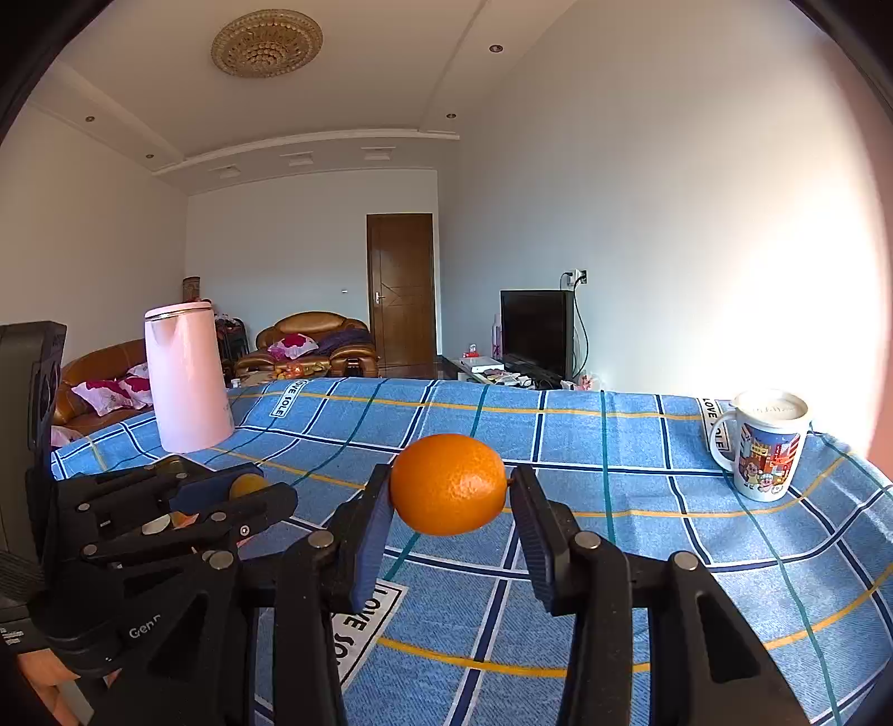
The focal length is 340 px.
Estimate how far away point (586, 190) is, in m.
1.446
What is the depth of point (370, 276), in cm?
425.8
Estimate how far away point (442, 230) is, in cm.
408.7
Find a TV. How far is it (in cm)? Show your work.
Pixel: (537, 319)
Edges: (537, 290), (537, 375)
Size in the image = 375 - 290 = 85 px
Actual size ≈ 46.6 cm
Depth = focal length * actual size / size in the image = 340 * 46.6 / 85 = 186.4 cm
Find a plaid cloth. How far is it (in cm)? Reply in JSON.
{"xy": [469, 649], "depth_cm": 15.2}
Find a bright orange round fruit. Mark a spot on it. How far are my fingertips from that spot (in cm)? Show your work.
Where the fingertips would meet: at (453, 479), depth ≈ 12.9 cm
Bright orange round fruit: at (447, 479), depth ≈ 10.2 cm
Forward = object depth - fingertip depth = 10.2 - 12.9 = -2.7 cm
Right of the fingertips ≈ -0.2 cm
Down from the fingertips ≈ -0.8 cm
Total distance = sqrt(forward^2 + right^2 + down^2) = sqrt((-2.7)^2 + (-0.2)^2 + (-0.8)^2) = 2.8 cm
